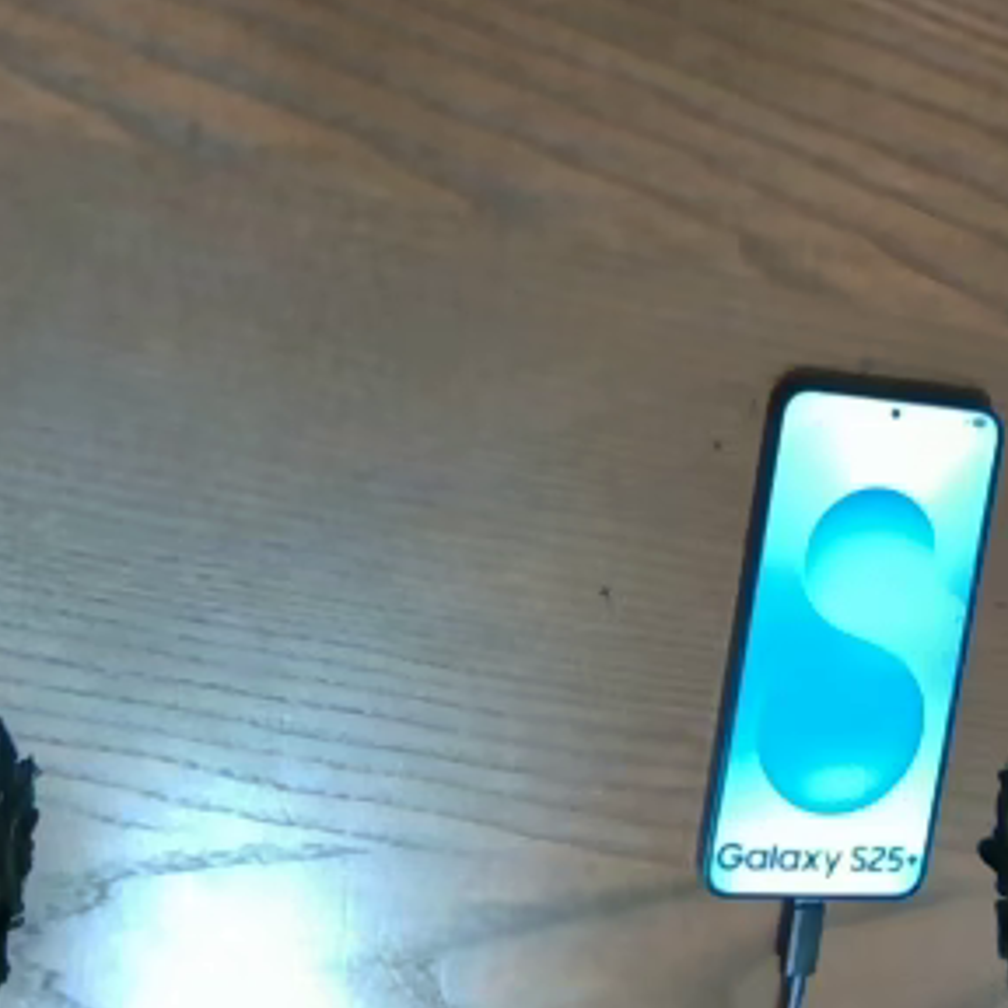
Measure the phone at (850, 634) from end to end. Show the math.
True size: about 16.0 cm
Edges: (807, 898), (892, 383)
Size in pixels = sqrt((892 - 807)^2 + (898 - 383)^2) = 522 px
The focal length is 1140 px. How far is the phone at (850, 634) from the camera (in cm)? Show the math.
Depth = focal length * true size / size in pixels = 1140 * 16.0 / 522 = 34.9 cm
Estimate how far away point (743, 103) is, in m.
0.323
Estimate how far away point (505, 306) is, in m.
0.313
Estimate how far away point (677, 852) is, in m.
0.344
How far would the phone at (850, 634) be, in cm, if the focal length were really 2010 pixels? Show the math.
Depth = focal length * true size / size in pixels = 2010 * 16.0 / 522 = 61.6 cm
